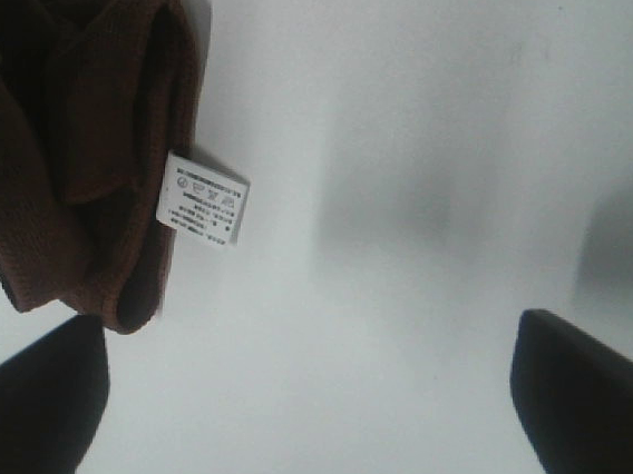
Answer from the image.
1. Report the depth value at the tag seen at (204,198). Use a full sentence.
The distance between the lens and the tag seen at (204,198) is 187 millimeters.
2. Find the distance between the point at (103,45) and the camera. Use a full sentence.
The camera's distance to the point at (103,45) comes out to 160 millimeters.
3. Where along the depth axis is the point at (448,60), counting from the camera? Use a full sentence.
Relative to the camera, the point at (448,60) sits at a depth of 146 millimeters.
